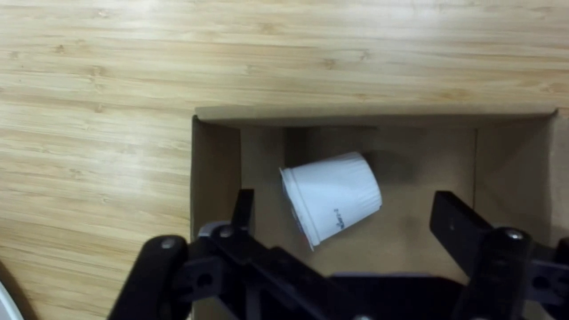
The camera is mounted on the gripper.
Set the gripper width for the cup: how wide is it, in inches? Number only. 1.8
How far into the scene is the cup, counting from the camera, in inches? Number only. 6.6
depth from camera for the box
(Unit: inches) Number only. 5.2
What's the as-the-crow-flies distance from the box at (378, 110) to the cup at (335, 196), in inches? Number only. 2.1
